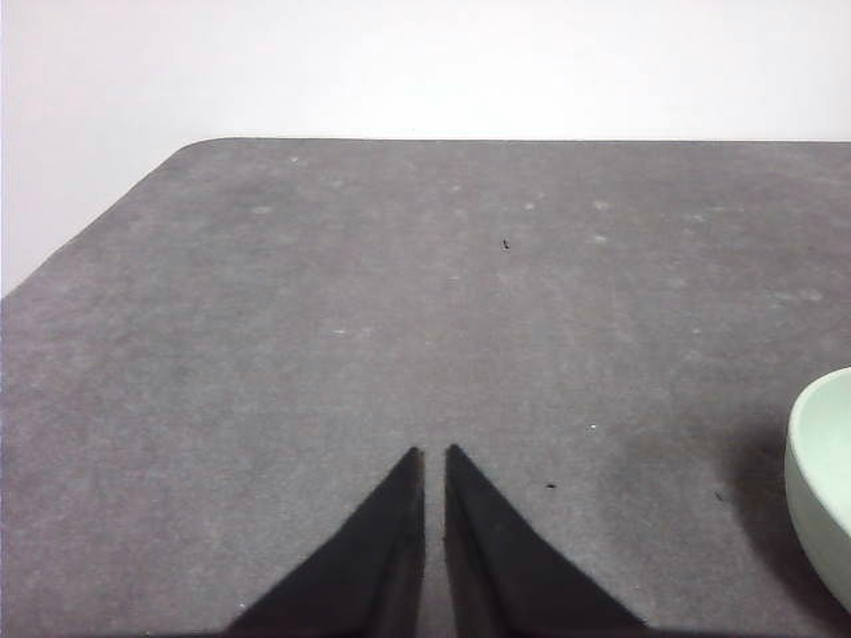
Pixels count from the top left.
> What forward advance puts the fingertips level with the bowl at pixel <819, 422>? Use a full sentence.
The forward distance from the fingertips along the tool axis to the bowl at pixel <819, 422> is 10.7 centimetres.
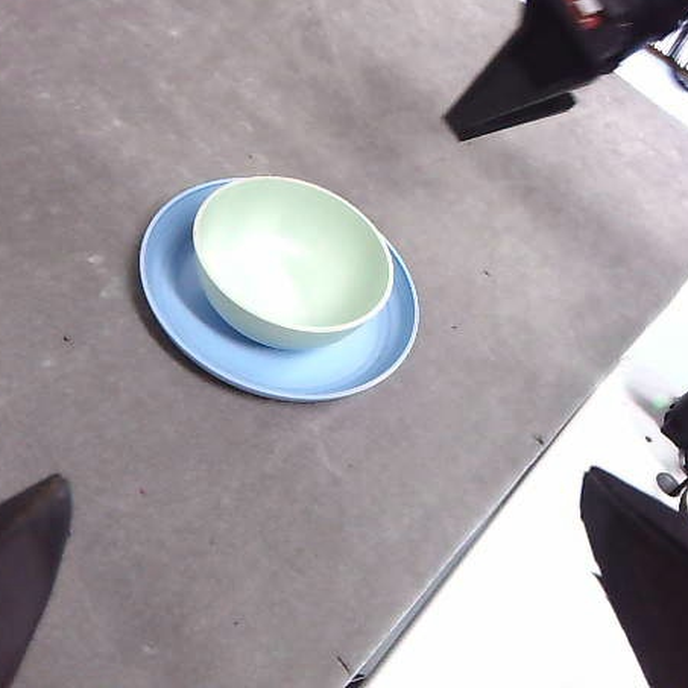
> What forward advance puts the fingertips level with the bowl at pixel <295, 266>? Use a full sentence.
The forward distance from the fingertips along the tool axis to the bowl at pixel <295, 266> is 39.8 centimetres.
